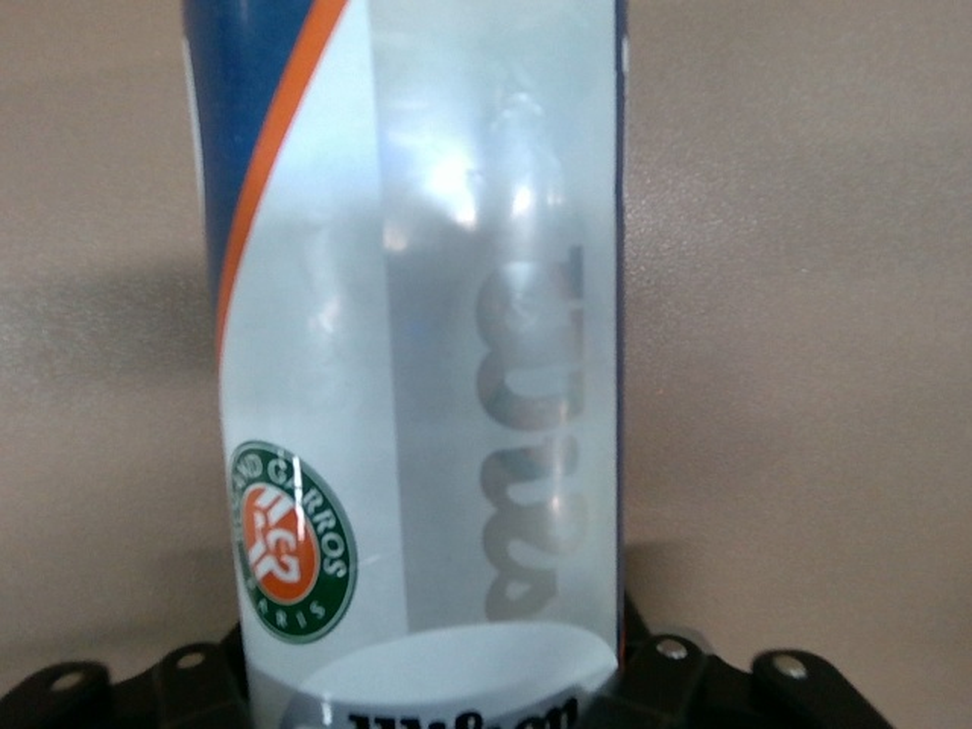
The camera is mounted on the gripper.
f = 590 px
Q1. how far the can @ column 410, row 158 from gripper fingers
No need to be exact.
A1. About 12 centimeters from the can @ column 410, row 158.

